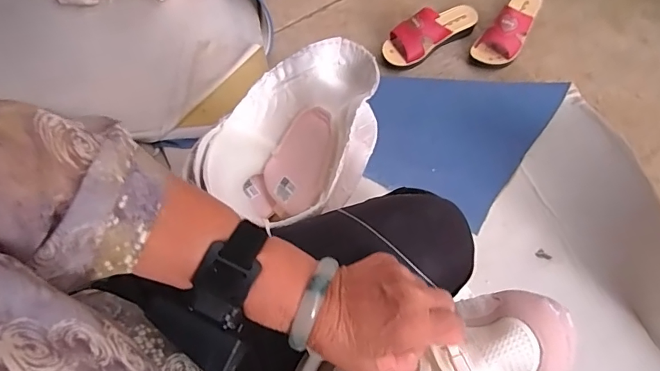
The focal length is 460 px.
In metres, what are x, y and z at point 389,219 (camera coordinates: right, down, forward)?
(0.051, 0.030, 0.395)

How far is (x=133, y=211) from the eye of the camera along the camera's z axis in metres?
0.276

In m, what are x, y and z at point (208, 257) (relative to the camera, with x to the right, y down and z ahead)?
(-0.077, 0.046, 0.288)

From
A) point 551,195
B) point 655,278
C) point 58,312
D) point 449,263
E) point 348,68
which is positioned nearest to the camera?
point 58,312

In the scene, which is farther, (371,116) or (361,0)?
(361,0)

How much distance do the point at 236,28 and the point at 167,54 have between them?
16.6cm

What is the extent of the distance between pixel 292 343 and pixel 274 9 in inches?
37.86

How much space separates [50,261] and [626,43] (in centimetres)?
113.9

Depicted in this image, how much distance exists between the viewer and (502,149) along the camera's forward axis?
870 millimetres

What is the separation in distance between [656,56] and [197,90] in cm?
96.3

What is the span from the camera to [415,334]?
28.9 centimetres

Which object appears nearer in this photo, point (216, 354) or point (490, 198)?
point (216, 354)

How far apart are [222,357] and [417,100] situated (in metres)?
0.712

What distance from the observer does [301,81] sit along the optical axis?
1.597 ft

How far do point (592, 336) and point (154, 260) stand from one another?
2.373ft

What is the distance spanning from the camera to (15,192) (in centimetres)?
24.4

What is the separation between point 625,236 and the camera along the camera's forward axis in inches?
29.61

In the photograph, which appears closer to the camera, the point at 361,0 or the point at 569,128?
the point at 569,128

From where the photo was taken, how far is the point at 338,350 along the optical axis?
0.298m

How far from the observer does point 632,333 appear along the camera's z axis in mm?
717

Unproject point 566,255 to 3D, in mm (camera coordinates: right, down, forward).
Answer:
(412, 123, 793)

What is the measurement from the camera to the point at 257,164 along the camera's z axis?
541mm

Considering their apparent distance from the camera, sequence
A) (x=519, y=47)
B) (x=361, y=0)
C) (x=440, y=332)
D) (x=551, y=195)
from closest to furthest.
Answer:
(x=440, y=332) < (x=551, y=195) < (x=519, y=47) < (x=361, y=0)
